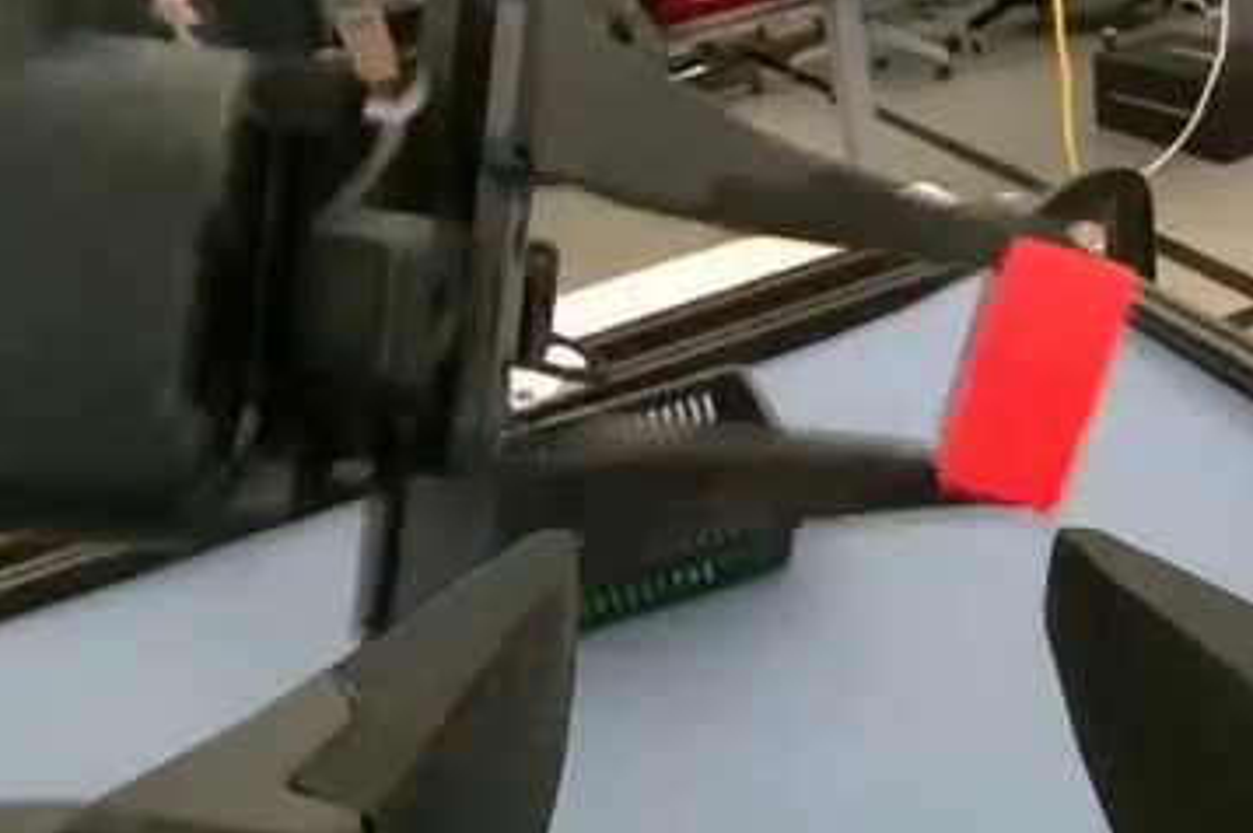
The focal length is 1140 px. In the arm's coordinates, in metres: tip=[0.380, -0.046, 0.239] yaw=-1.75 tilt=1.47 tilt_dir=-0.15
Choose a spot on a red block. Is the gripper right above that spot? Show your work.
Red block: pixel (1065, 292)
Going straight down, the gripper lands: below the picture
Offset right in the picture ≈ 0.036 m
Offset up in the picture ≈ 0.041 m
Picture right, in the arm's axes = (cos(yaw), sin(yaw)) = (cos(-1.75), sin(-1.75)) = (-0.178, -0.984)
Picture up, in the arm's axes = (-sin(yaw), cos(yaw)) = (0.984, -0.178)
Move = offset right * picture right + offset up * picture up = 0.036 * (-0.178, -0.984) + 0.041 * (0.984, -0.178) = (0.034, -0.043) m
Target = tip + move = (0.380, -0.046) + (0.034, -0.043) = (0.414, -0.089) m
Distance to move = sqrt(0.034^2 + (-0.043)^2) = 0.055 m
Lined up (within 0.02 m)? 0.055 >= 0.02, so no
